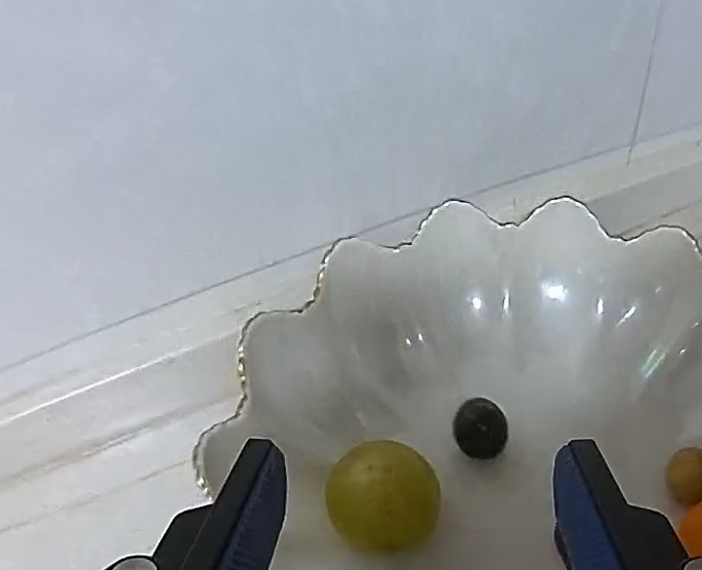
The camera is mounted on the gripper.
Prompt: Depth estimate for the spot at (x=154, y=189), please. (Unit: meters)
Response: Approx. 0.259 meters.

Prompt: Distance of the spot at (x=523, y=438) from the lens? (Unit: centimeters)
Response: Approx. 29.4 centimeters.

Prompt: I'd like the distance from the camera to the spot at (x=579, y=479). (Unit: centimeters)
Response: Approx. 9.9 centimeters.

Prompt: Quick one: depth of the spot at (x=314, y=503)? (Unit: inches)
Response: Approx. 10.3 inches.

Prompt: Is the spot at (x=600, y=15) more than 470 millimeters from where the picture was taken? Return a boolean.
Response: False

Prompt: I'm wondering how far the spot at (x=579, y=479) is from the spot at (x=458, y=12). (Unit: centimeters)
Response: Approx. 22.6 centimeters.

